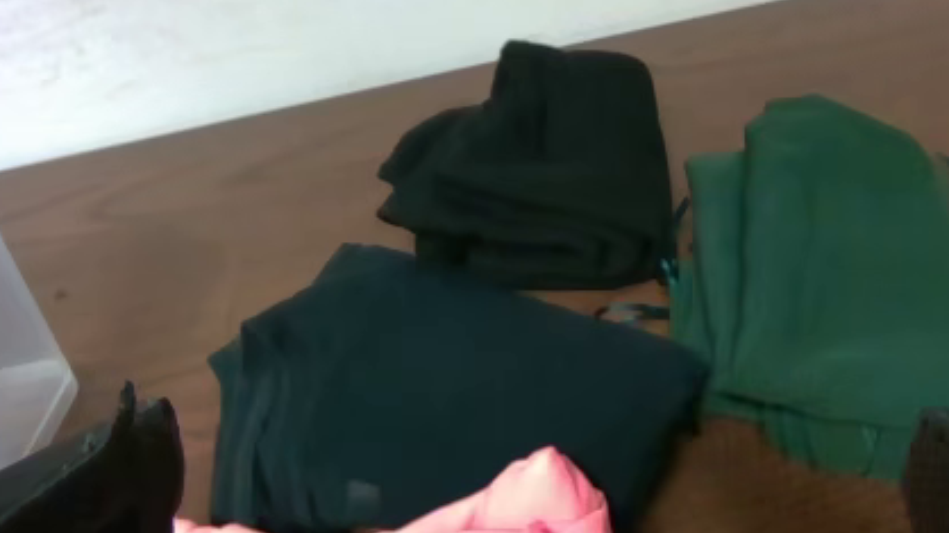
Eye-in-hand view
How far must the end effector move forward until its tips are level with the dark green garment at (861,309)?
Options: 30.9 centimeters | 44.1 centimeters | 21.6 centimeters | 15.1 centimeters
15.1 centimeters
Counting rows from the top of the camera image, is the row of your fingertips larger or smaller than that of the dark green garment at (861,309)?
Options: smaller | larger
larger
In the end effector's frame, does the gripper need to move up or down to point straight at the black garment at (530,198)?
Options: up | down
down
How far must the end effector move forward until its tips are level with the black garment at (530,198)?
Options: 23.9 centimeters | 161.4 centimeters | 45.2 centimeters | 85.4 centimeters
23.9 centimeters
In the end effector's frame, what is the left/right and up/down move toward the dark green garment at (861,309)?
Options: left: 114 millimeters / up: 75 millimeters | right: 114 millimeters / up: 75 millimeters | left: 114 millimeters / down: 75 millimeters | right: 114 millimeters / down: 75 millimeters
right: 114 millimeters / down: 75 millimeters
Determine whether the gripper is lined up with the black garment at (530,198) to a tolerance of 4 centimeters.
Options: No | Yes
No
